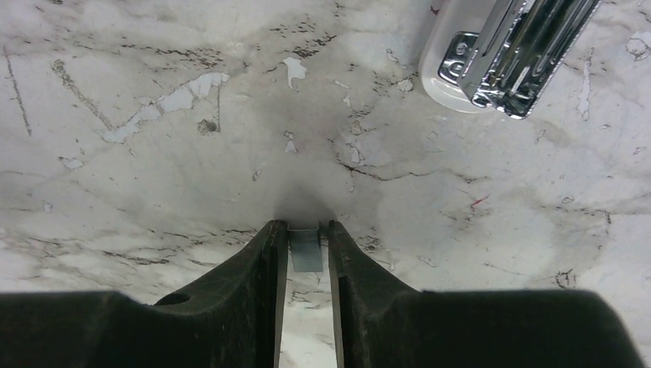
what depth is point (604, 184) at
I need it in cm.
About 13.3 cm.
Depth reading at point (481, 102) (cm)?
About 8.7 cm.
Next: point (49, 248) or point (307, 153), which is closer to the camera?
Point (307, 153).
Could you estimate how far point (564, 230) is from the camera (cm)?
About 14.7 cm.
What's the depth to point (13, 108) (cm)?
About 12.6 cm.
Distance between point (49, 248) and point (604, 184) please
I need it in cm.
About 23.5 cm.
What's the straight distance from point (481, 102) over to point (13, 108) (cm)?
About 15.3 cm.
